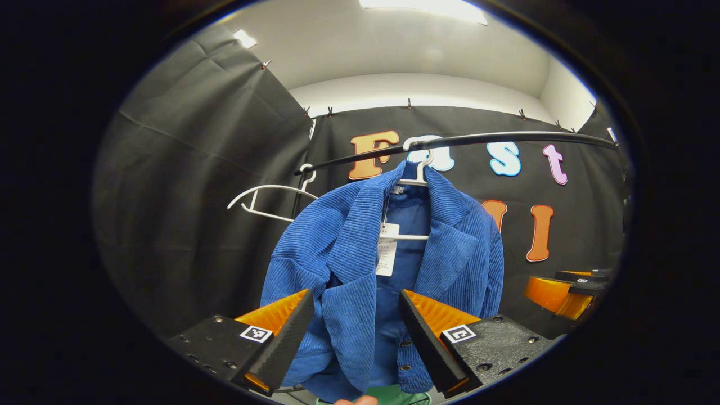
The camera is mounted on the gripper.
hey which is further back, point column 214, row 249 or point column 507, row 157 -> Point column 507, row 157 is the more distant one.
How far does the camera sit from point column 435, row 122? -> 85.0 cm, roughly.
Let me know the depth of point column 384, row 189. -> Estimated at 23.9 cm.
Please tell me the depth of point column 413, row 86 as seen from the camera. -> Its depth is about 138.5 cm.
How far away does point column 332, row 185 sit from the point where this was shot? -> It's 95.0 cm away.
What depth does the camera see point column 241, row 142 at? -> Looks like 59.0 cm.
